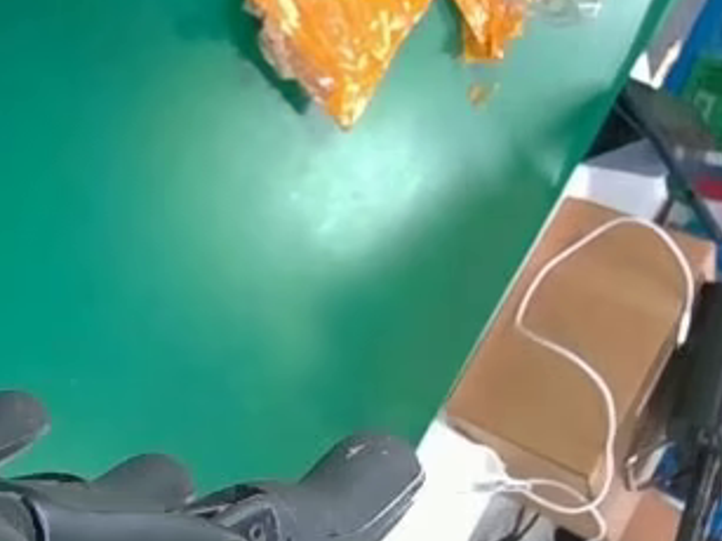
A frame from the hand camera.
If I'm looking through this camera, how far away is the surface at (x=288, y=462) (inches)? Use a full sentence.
The camera sees the surface at (x=288, y=462) at a depth of 23.7 inches.
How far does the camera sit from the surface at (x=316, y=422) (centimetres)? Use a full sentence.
The distance from the camera to the surface at (x=316, y=422) is 61.5 centimetres.
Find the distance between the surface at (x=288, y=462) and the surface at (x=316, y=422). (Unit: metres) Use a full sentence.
The segment joining the surface at (x=288, y=462) and the surface at (x=316, y=422) has a length of 0.030 metres.
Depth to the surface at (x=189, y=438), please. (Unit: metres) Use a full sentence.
Along the camera's viewing axis, the surface at (x=189, y=438) is 0.502 metres out.
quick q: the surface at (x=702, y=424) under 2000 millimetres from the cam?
Yes
